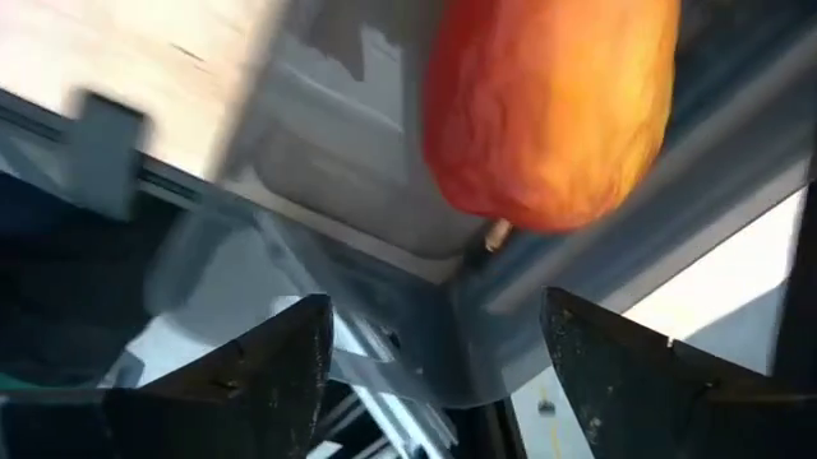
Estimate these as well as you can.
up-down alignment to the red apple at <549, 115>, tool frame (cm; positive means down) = -5
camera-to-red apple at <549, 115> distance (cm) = 9
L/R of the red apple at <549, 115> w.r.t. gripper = right
